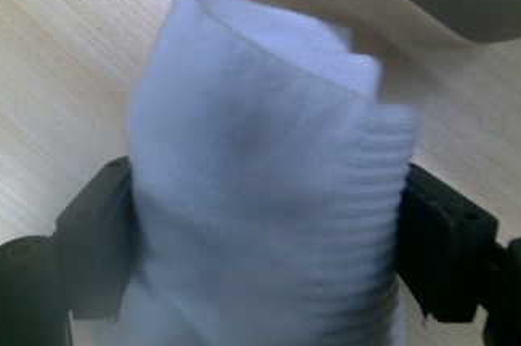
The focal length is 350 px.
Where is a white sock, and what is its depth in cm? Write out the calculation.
Position in the image: (263, 196)
Edge pixels: (131, 164), (403, 182)
Size in the image = √((403 - 131)² + (182 - 164)²) = 273 px
Real size ≈ 6.4 cm
Distance from the camera = focal length · real size / size in the image = 350 · 6.4 / 273 = 8.2 cm
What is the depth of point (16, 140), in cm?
11.3
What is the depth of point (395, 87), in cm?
10.2
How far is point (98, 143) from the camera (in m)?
0.111
